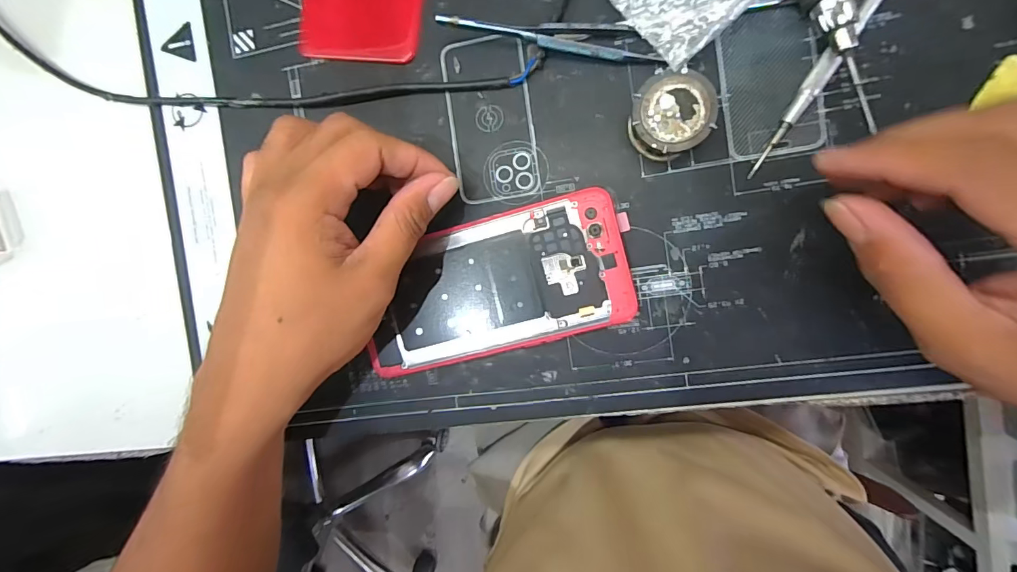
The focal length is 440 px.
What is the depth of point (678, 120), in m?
0.21
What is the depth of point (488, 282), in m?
0.24
